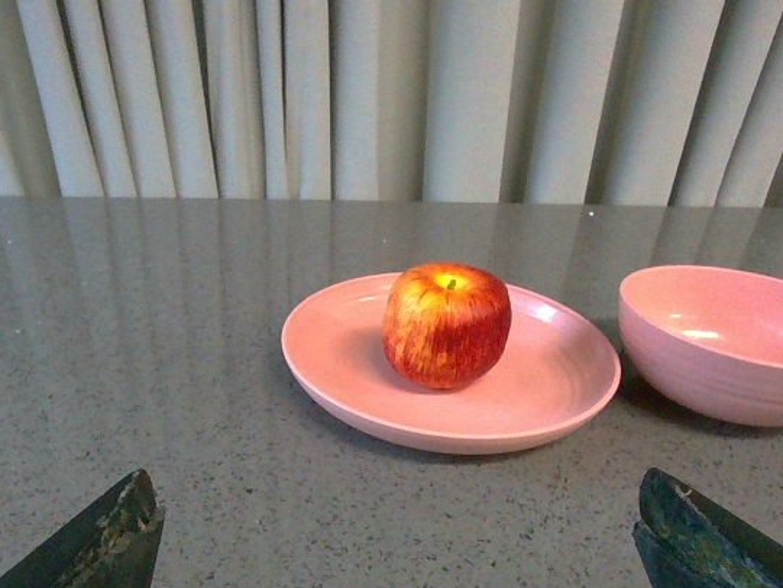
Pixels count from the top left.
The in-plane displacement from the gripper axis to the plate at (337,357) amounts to 0.7 cm left and 11.0 cm down.
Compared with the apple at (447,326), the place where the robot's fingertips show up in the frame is lower.
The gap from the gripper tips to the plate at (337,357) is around 25.7 cm.
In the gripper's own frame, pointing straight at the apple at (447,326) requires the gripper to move down.
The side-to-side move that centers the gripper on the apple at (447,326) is 4.9 cm right.
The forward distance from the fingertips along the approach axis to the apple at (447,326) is 18.5 cm.
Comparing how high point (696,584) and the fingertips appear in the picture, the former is lower.
